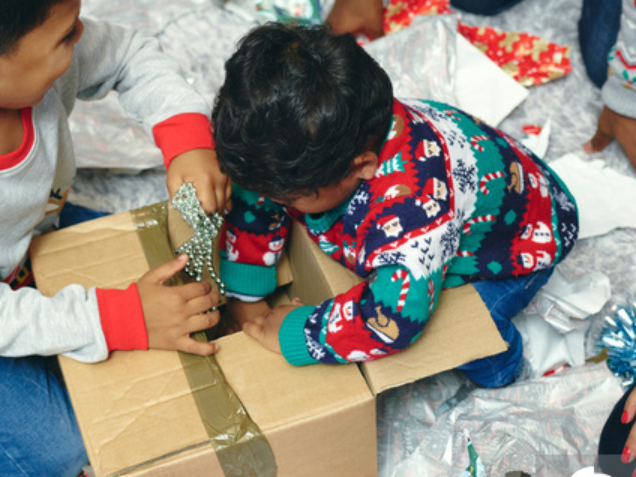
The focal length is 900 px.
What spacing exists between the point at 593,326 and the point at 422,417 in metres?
0.26

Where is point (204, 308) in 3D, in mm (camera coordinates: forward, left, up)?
(888, 112, -69)

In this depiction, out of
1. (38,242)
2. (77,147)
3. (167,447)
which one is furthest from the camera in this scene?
(77,147)

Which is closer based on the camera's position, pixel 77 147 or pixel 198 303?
pixel 198 303

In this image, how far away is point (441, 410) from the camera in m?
1.07

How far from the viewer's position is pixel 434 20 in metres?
1.38

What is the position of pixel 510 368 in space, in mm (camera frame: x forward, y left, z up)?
(1049, -223, -150)

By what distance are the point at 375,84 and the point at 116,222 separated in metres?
0.32

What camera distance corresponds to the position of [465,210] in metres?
0.91

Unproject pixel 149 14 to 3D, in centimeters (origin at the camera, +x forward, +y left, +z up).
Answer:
(146, 28, 37)

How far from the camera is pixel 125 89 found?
107 cm

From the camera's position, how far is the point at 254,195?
0.97 meters

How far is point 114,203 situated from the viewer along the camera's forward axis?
1.26 metres

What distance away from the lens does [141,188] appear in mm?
1279

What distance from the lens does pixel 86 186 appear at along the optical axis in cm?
127

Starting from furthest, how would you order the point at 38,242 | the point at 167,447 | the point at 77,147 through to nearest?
the point at 77,147 → the point at 38,242 → the point at 167,447

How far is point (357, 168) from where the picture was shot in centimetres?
86

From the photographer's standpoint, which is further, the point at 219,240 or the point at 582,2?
the point at 582,2

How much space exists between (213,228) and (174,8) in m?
0.67

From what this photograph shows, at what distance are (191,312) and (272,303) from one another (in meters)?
0.24

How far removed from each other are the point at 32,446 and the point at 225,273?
281 mm

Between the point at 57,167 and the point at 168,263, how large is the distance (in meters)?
0.22

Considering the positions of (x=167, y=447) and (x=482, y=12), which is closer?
(x=167, y=447)
